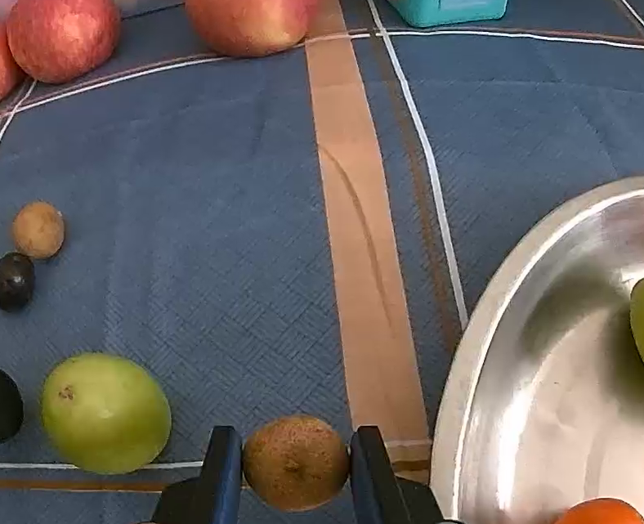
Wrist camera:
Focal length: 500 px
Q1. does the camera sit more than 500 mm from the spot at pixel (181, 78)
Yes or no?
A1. No.

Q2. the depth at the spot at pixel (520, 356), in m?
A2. Approx. 0.156 m.

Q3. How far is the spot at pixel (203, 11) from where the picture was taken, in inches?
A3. Approx. 9.6 in.

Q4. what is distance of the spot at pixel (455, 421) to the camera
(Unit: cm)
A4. Approx. 12.9 cm.

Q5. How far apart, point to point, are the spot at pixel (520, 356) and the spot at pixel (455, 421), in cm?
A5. Approx. 4.2 cm.

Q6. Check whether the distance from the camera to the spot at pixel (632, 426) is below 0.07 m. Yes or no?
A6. No.

